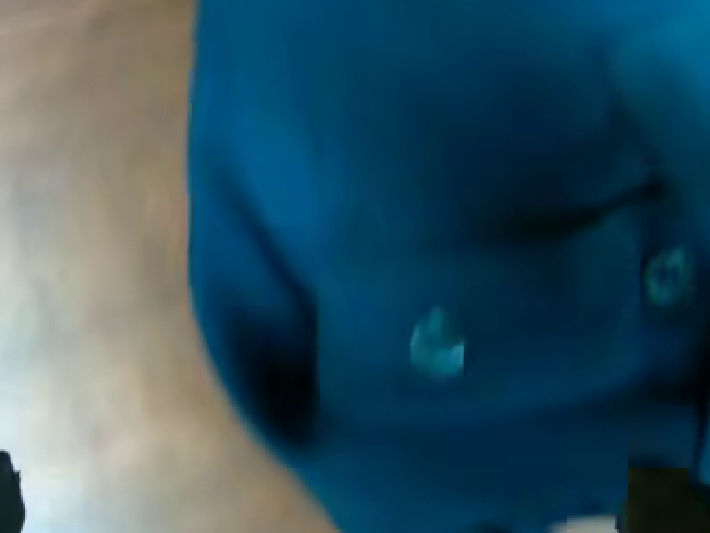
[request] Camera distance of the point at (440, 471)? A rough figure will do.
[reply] 157mm
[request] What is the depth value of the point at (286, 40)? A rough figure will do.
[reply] 145mm
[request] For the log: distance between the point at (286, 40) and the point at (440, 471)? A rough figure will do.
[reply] 112mm
